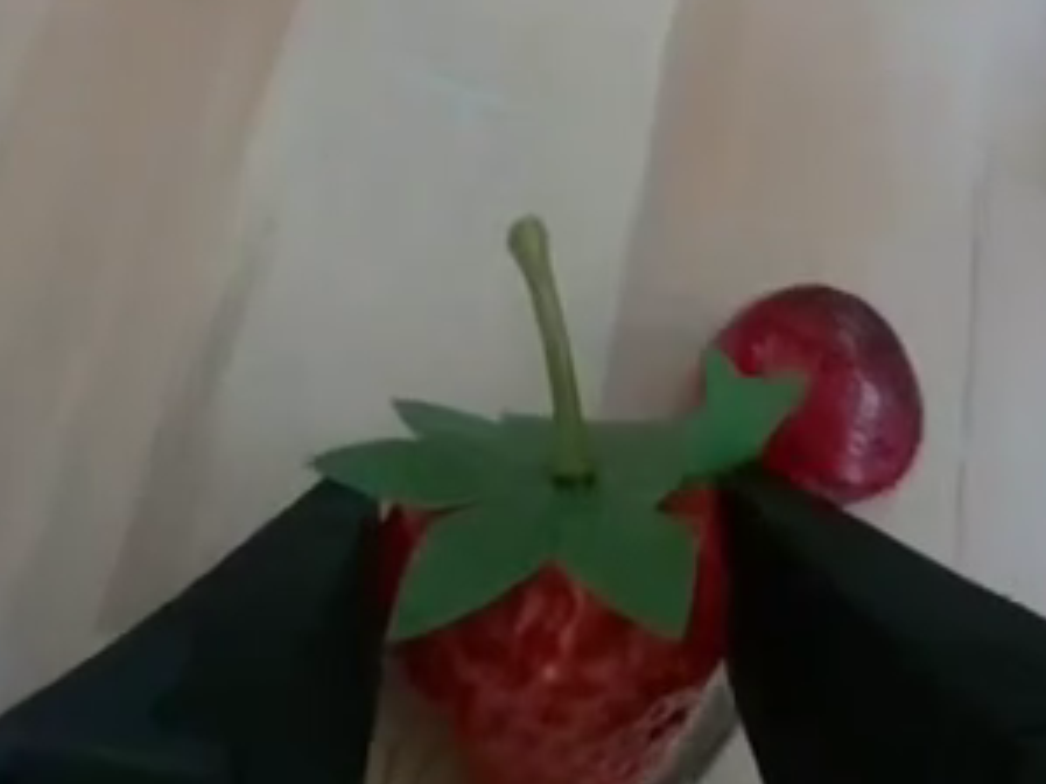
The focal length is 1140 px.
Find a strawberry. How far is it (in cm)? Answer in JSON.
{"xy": [554, 575], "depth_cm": 9.2}
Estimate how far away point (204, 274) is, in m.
0.112
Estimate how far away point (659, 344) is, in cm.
12.1
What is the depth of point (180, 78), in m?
0.118
